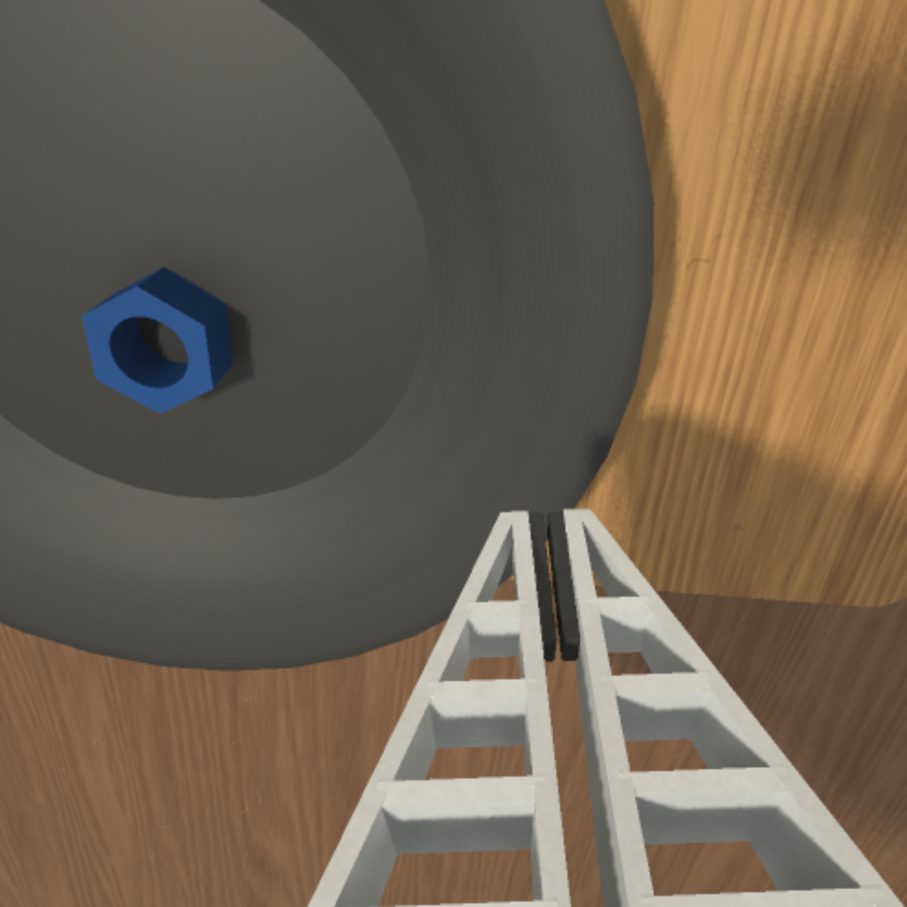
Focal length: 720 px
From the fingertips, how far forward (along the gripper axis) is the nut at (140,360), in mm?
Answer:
Looks like 60 millimeters.
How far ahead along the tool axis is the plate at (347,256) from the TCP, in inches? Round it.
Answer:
That'd be 3 inches.
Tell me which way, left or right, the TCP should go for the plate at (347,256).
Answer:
Looks like left.
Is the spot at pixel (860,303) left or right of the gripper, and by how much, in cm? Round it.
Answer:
Roughly 8 centimeters to the right.
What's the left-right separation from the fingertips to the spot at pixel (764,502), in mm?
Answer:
Approximately 66 millimeters to the right.
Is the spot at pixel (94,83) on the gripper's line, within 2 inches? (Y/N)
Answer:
N.
